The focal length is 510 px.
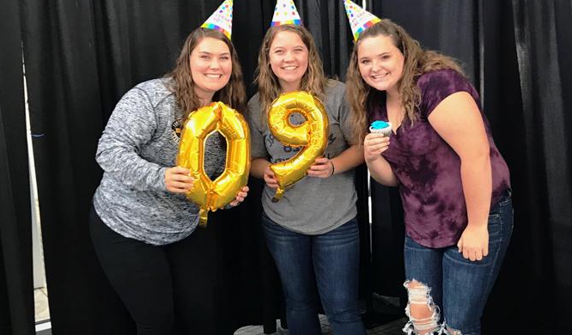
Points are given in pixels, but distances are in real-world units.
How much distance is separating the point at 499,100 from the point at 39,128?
1.90m

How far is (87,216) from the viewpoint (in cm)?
219

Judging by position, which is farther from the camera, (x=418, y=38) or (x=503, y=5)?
(x=418, y=38)

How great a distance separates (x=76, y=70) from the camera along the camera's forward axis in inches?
82.3

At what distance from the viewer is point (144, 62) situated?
7.40 feet

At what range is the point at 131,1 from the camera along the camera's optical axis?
221 centimetres

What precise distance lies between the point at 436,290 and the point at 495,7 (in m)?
1.20

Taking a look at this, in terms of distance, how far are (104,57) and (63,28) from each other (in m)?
0.19

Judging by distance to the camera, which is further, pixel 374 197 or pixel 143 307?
pixel 374 197

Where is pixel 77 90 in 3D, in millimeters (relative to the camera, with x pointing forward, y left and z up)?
(2098, 842, 311)

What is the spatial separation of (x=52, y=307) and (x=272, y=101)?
51.0 inches

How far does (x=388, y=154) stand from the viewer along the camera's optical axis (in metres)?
1.71

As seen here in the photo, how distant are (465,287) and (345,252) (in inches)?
18.1

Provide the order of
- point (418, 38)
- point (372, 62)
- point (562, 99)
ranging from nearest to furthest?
point (372, 62) → point (562, 99) → point (418, 38)

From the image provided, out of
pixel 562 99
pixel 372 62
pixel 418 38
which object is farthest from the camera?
pixel 418 38

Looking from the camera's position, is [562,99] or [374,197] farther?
[374,197]

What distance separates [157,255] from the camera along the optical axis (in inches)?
70.4

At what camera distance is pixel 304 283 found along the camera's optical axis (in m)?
1.97

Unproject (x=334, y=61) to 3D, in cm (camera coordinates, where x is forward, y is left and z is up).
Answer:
(271, -26, 56)

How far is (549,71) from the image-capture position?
201 centimetres

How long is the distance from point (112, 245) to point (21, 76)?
0.78 m

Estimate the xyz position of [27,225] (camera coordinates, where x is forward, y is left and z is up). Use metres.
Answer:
(2.02, 1.01, -0.23)

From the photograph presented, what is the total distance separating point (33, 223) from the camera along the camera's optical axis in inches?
105
